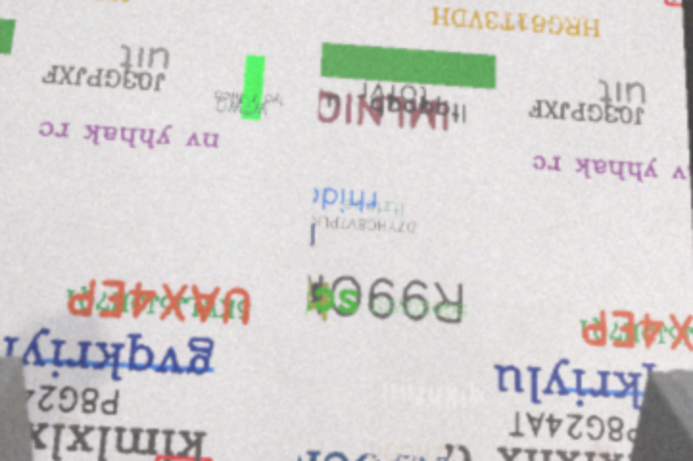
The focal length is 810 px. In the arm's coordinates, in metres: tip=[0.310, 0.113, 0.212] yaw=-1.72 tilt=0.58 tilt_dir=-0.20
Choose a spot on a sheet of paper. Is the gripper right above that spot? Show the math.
Sheet of paper: pixel (331, 137)
Spot straight below the gripper: (297, 368)
Error right in the image ≈ 0.008 m
Error up in the image ≈ 0.064 m
Image right, in the arm's axes = (cos(yaw), sin(yaw)) = (cos(-1.72), sin(-1.72)) = (-0.149, -0.989)
Image up, in the arm's axes = (-sin(yaw), cos(yaw)) = (0.989, -0.149)
Move = error right * image right + error up * image up = 0.008 * (-0.149, -0.989) + 0.064 * (0.989, -0.149) = (0.062, -0.017) m
Goal = tip + move = (0.310, 0.113) + (0.062, -0.017) = (0.372, 0.096) m
Length of the move = sqrt(0.062^2 + (-0.017)^2) = 0.064 m
Lined up (within 0.02 m)? 0.064 >= 0.02, so no
